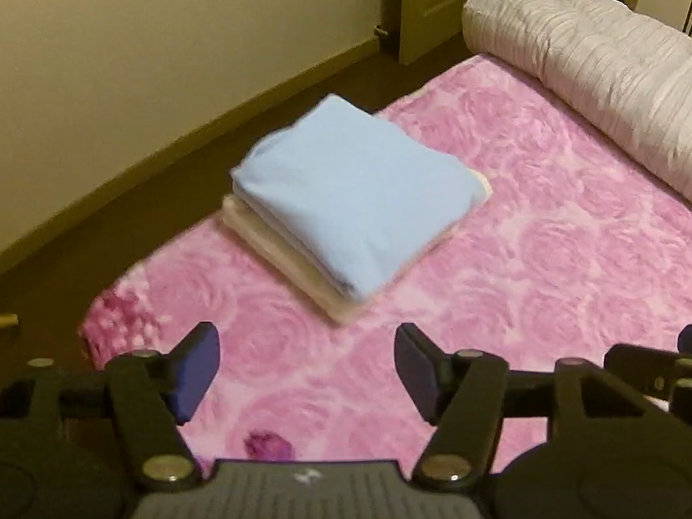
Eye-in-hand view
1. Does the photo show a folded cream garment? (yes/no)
yes
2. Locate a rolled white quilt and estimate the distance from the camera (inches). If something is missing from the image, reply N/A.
[654, 98], 27.4 inches
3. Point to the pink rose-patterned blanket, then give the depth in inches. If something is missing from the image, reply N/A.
[539, 270], 23.9 inches
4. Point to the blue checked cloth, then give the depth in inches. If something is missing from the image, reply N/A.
N/A
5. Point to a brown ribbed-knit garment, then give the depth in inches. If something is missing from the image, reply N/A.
N/A
